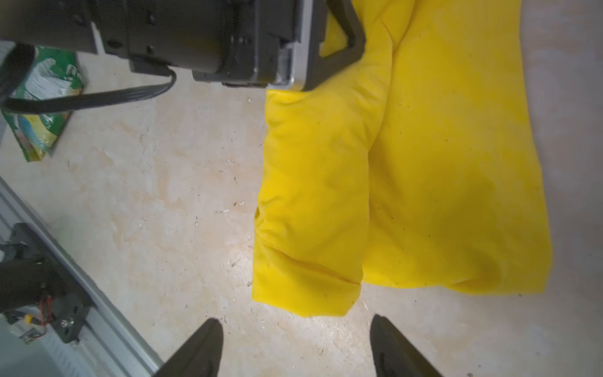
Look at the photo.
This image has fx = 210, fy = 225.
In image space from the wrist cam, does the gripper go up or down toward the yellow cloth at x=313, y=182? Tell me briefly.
Up, in the camera frame.
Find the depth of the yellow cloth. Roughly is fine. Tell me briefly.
Roughly 0.14 m.
